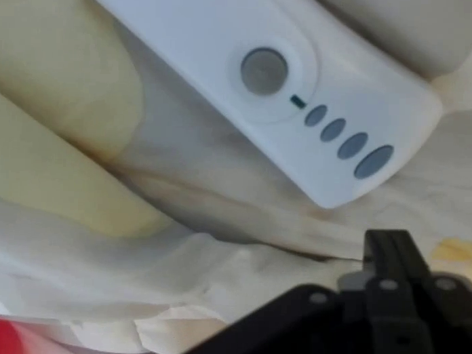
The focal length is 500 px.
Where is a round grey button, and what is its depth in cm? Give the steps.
Pixel: (265, 67)
Edge pixels: (264, 48), (264, 95)
Size in the image = 95 - 48 = 47 px
Actual size ≈ 1.5 cm
Distance from the camera = focal length * actual size / size in the image = 500 * 1.5 / 47 = 16.0 cm
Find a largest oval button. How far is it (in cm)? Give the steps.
Pixel: (380, 155)
Edge pixels: (356, 177), (391, 146)
Size in the image = sqrt((391 - 356)^2 + (177 - 146)^2) = 47 px
Actual size ≈ 1.7 cm
Distance from the camera = focal length * actual size / size in the image = 500 * 1.7 / 47 = 18.1 cm
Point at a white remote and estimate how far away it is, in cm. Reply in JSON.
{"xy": [325, 103], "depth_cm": 16.5}
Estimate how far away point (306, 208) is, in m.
0.209
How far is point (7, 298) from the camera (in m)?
0.184
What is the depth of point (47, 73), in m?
0.171
